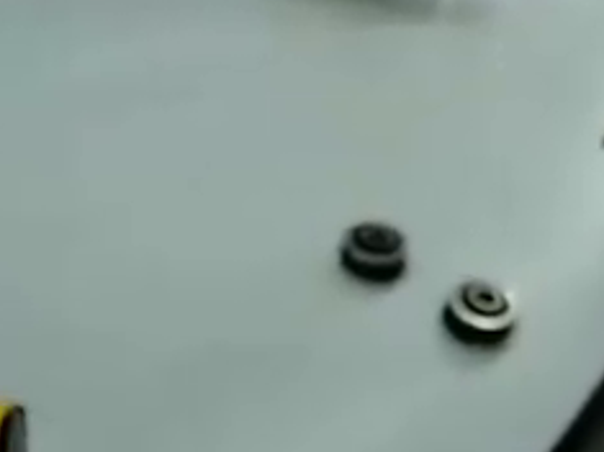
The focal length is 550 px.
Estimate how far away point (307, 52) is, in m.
0.693
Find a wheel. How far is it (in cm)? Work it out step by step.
Location: (373, 252)
Edge pixels: (340, 251), (404, 251)
Apparent size = 404 − 340 = 64 px
True size ≈ 3.9 cm
Distance = focal length × true size / apparent size = 550 × 3.9 / 64 = 33.5 cm
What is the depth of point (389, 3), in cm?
97.4
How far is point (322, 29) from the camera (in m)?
0.789
